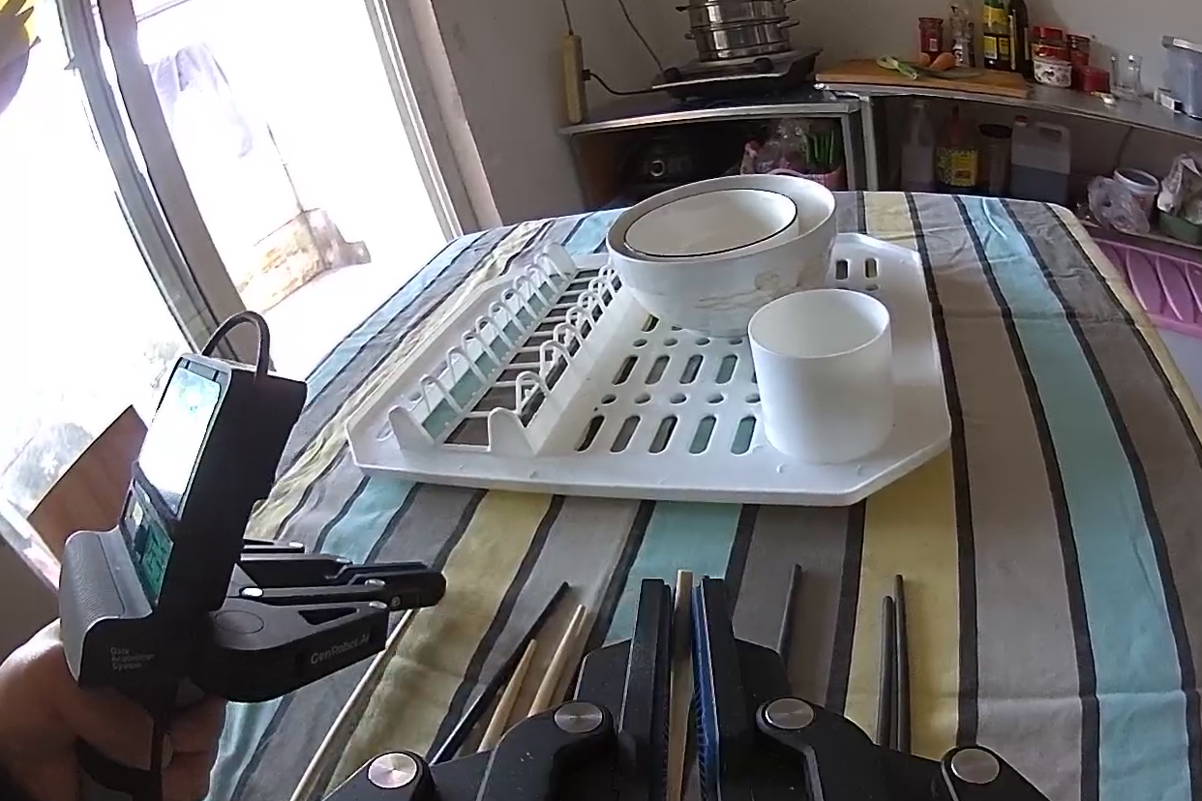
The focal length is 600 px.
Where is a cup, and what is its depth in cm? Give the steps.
Location: (821, 391)
Edge pixels: (756, 381), (892, 371)
Apparent span = √((892 - 756)² + (381 - 371)²) = 136 px
Physical span ≈ 6.2 cm
Depth = focal length · physical span / apparent span = 600 · 6.2 / 136 = 27.4 cm
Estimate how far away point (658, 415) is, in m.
0.343
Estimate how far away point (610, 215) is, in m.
0.635
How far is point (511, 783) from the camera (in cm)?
6.4
